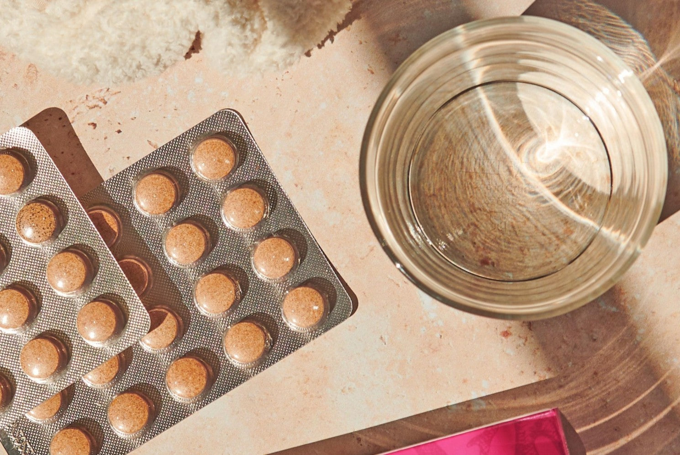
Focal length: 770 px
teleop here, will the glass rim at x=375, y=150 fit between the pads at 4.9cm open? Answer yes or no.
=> No
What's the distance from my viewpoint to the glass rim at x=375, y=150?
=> Roughly 17.5cm
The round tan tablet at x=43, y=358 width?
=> Roughly 1.1cm
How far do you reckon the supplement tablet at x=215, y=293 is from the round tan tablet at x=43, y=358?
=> Roughly 4.7cm
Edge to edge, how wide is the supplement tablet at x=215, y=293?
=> Roughly 1.1cm
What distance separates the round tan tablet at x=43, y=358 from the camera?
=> Roughly 19.7cm
